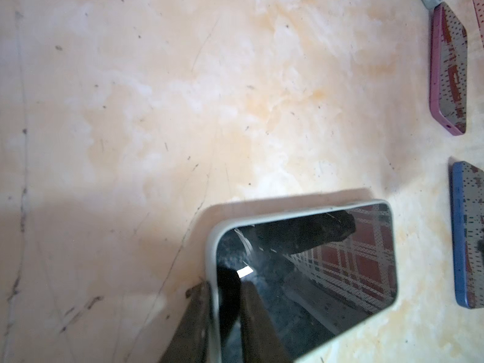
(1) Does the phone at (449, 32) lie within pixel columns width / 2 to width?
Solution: yes
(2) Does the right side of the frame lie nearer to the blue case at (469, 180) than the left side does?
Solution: yes
